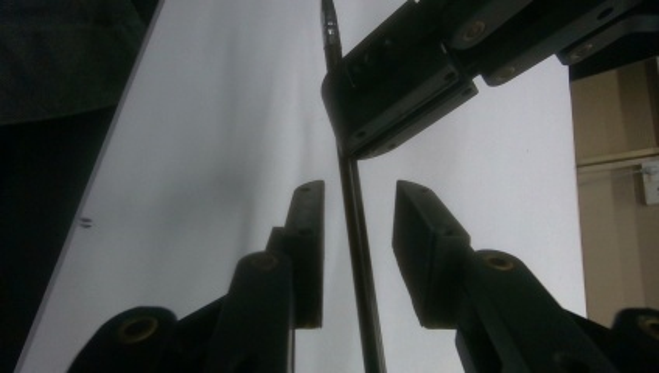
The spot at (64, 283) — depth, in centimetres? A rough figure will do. It's roughly 9 centimetres from the lens.
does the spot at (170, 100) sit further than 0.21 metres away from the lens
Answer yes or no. No
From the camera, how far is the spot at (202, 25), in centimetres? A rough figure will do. Depth: 13 centimetres.
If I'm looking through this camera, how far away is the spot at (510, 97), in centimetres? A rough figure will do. Its depth is about 32 centimetres.
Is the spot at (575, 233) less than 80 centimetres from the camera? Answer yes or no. Yes
